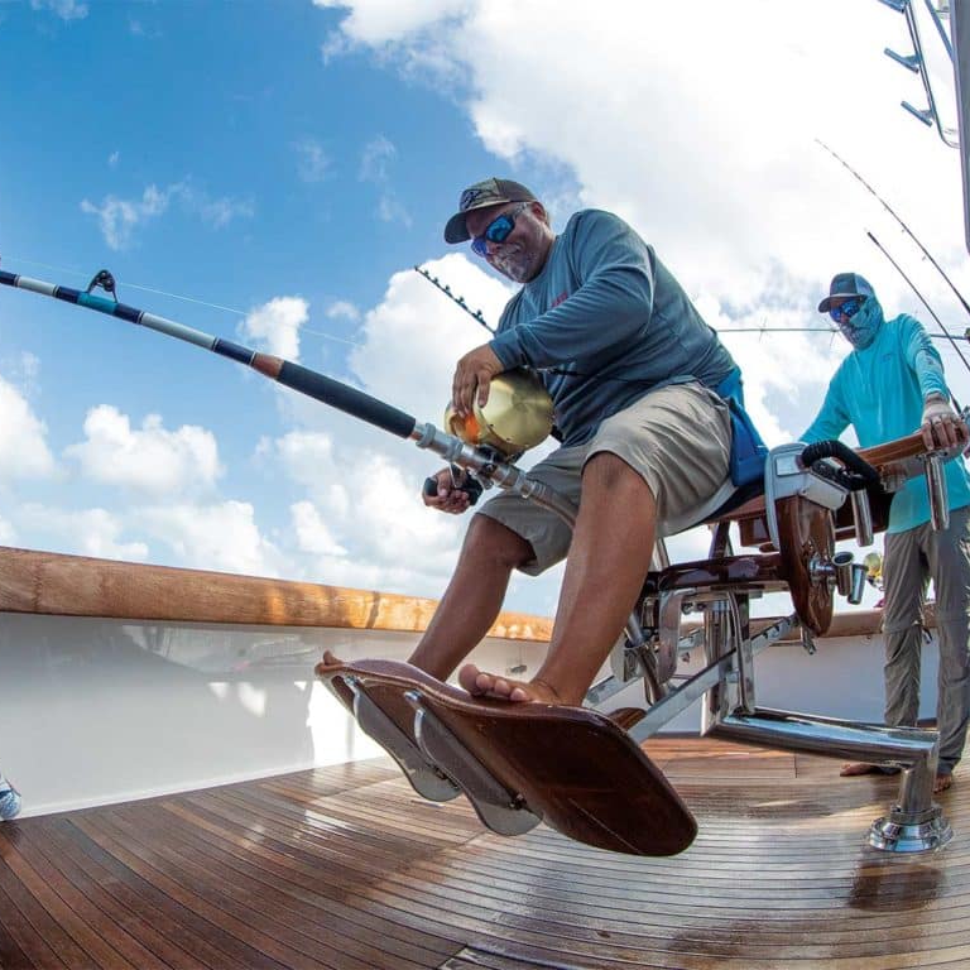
i wonder if the fishing reel at <500, 427> is wider than 0.4 metres
(Y/N)
N

how far away is the bent fishing rod at <226, 349> from the camera in this shot
[metres] Reply in plain English.
The bent fishing rod at <226, 349> sits about 1.68 metres away.

Give me the range from the camera to the baseball cap at <484, 201>. [metres] Reply in plain English.
1.77 metres from the camera.

